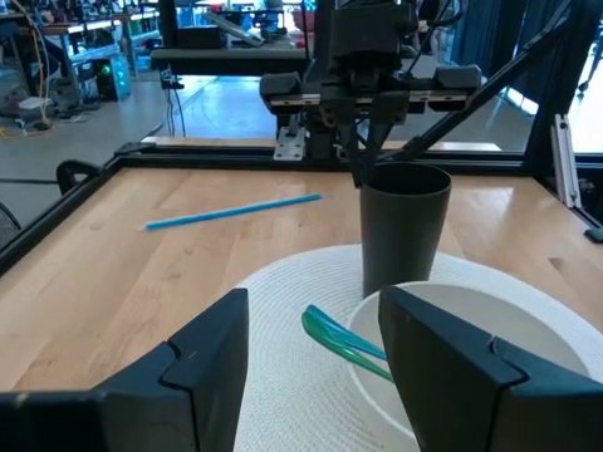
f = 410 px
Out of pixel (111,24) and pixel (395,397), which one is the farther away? I think pixel (111,24).
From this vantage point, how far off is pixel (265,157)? 72.9cm, roughly.
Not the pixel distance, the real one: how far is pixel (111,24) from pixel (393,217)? I get 539.0cm.
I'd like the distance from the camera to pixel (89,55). 434.9cm from the camera.
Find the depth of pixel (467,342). Around 7.4cm.
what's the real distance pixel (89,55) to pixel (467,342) Around 525.2cm.
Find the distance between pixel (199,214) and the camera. Maybe 57.6cm.
